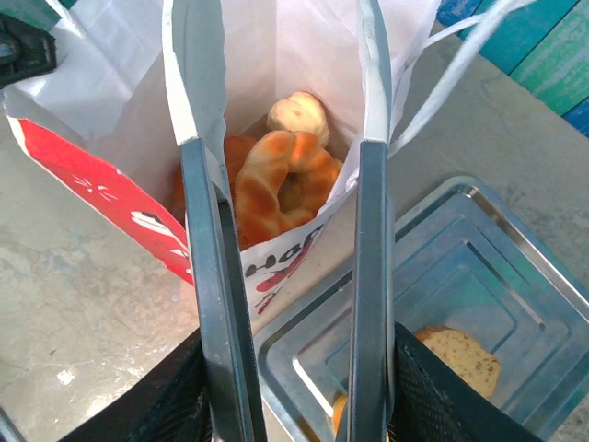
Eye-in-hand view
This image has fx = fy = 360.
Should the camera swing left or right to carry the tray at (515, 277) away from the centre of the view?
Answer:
left
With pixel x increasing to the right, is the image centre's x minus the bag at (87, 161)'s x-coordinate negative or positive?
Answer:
positive
